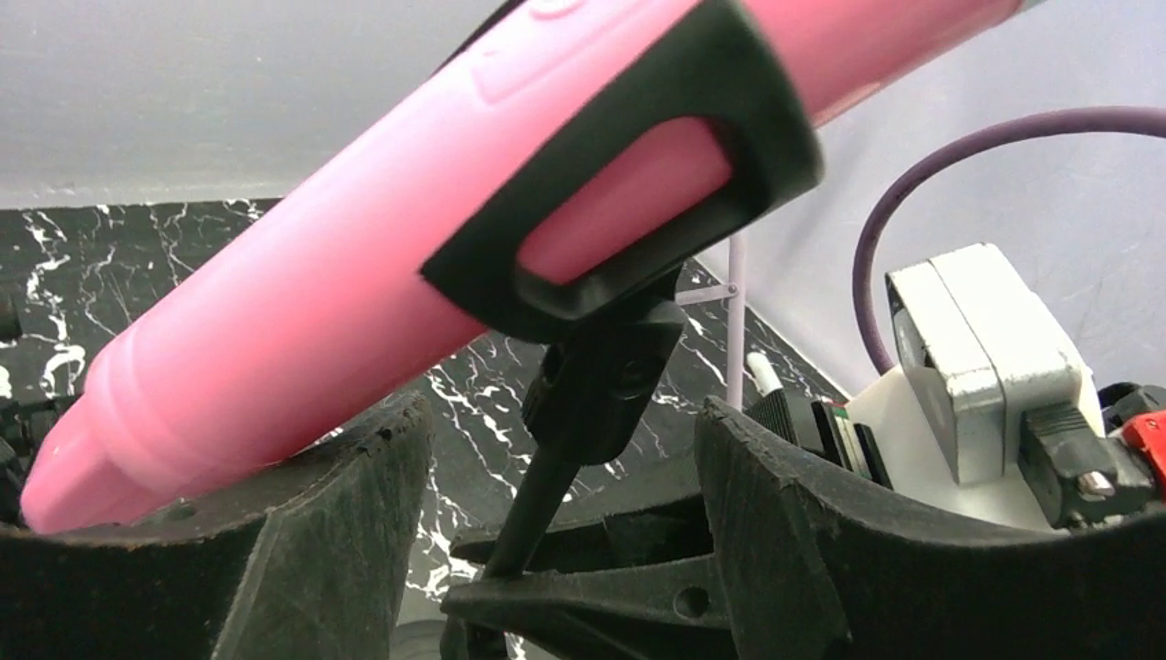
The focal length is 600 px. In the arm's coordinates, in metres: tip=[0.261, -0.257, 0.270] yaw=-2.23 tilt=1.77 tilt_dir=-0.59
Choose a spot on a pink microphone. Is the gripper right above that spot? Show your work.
Pink microphone: pixel (366, 281)
Spot straight below the gripper: (494, 546)
Error right in the picture ≈ -0.045 m
Error up in the picture ≈ -0.042 m (measured parallel to the ground, though from here the point appears above the landing spot)
Picture right, in the arm's axes = (cos(yaw), sin(yaw)) = (cos(-2.23), sin(-2.23)) = (-0.612, -0.790)
Picture up, in the arm's axes = (-sin(yaw), cos(yaw)) = (0.790, -0.612)
Move = error right × picture right + error up × picture up = -0.045 × (-0.612, -0.790) + (-0.042) × (0.790, -0.612) = (-0.006, 0.061) m
Target = tip + move = (0.261, -0.257) + (-0.006, 0.061) = (0.255, -0.196) m
Distance to move = √((-0.006)² + 0.061²) = 0.061 m
Lined up (within 0.02 m)? 0.061 ≥ 0.02, so no
